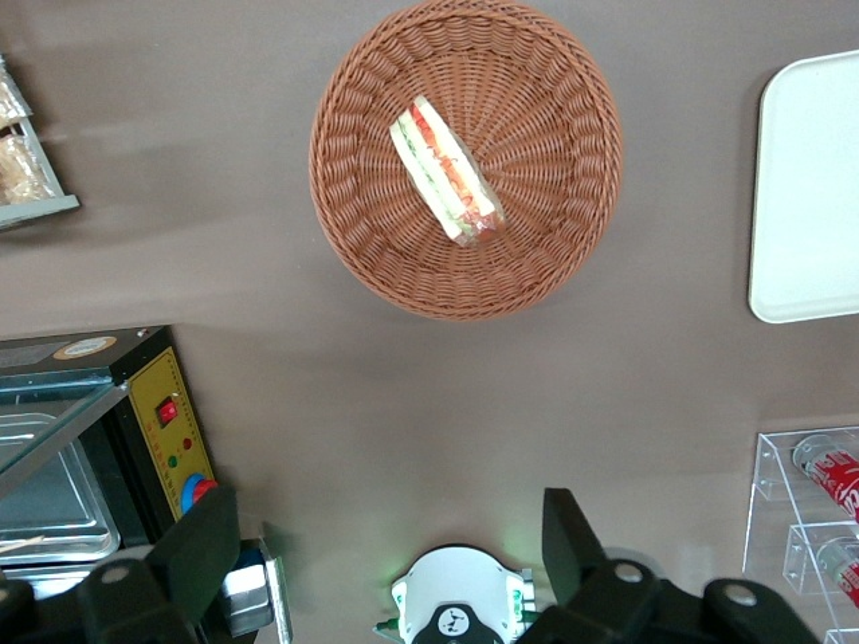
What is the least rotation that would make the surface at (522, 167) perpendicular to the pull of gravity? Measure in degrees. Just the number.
4

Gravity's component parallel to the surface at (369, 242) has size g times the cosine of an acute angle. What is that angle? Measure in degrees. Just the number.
34

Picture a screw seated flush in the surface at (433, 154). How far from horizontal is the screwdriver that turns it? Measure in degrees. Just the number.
48

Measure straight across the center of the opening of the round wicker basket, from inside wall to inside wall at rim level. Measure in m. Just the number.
0.275

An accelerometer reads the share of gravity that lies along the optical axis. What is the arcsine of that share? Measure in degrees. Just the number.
69

